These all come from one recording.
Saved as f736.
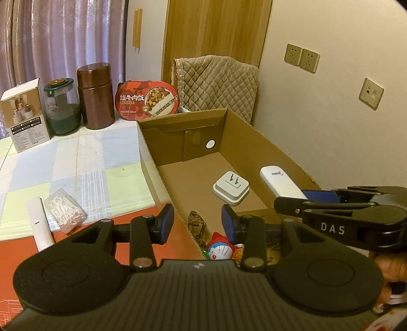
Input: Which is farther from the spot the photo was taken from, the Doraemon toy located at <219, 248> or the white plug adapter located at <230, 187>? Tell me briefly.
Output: the white plug adapter
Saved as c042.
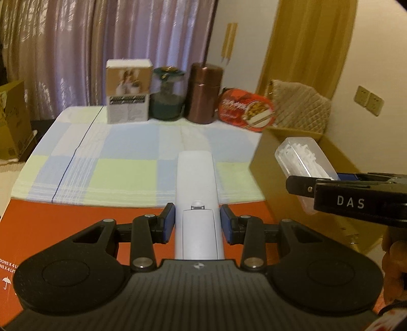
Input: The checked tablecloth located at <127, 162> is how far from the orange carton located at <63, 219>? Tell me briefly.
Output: Somewhere around 19.9 cm.
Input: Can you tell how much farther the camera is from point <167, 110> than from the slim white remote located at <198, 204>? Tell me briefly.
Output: 42.8 cm, approximately.
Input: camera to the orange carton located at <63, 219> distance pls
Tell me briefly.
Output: Around 27.1 cm.
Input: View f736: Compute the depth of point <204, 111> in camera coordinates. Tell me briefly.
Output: Depth: 39.7 cm.
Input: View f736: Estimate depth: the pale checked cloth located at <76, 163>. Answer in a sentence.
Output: It's 40.7 cm away.
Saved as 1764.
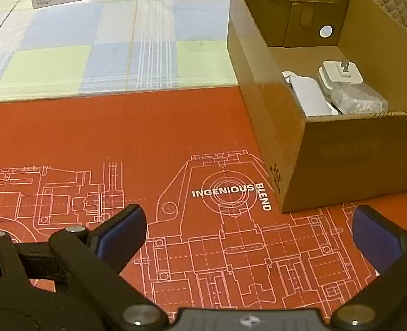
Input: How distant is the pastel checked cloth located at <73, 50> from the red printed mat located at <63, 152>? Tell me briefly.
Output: 23.6 cm or so.
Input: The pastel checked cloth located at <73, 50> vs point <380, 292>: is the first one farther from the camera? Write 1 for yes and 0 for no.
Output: 1
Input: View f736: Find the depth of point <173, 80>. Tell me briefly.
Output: 65.1 cm, roughly.
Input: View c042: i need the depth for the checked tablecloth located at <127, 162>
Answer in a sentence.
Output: Its depth is about 42.1 cm.
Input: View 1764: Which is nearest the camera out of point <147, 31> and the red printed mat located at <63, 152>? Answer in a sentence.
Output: The nearer one is the red printed mat located at <63, 152>.
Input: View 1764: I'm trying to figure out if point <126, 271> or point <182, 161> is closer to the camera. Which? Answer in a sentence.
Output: Point <126, 271> is closest.
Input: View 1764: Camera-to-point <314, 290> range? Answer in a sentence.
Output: The depth is 31.8 cm.
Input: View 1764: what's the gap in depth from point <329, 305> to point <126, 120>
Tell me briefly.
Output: Approximately 16.2 cm.
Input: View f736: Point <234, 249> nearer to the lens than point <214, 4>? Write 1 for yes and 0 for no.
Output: 1
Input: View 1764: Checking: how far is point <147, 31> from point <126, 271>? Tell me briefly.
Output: About 44.4 cm.
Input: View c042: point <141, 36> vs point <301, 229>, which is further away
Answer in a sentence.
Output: Point <141, 36> is the more distant one.
